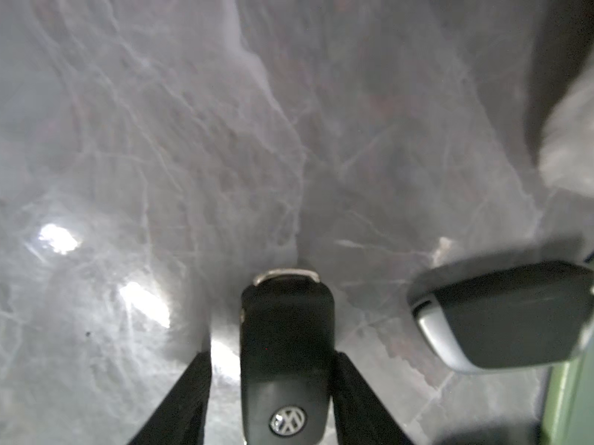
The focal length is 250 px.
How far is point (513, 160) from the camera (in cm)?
9.2
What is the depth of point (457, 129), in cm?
8.6
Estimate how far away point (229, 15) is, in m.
0.069
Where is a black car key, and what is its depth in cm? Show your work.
Pixel: (287, 302)
Edge pixels: (240, 356), (333, 356)
Span in the image = 333 − 240 = 93 px
Actual span ≈ 3.1 cm
Depth = focal length × actual span / span in the image = 250 × 3.1 / 93 = 8.3 cm
